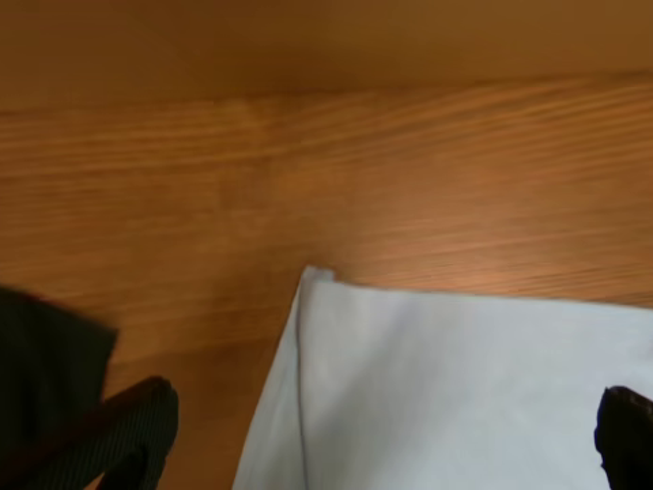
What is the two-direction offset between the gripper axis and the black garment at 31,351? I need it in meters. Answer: left 0.209 m; down 0.096 m
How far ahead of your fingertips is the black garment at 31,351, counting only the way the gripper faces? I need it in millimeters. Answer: about 131 mm
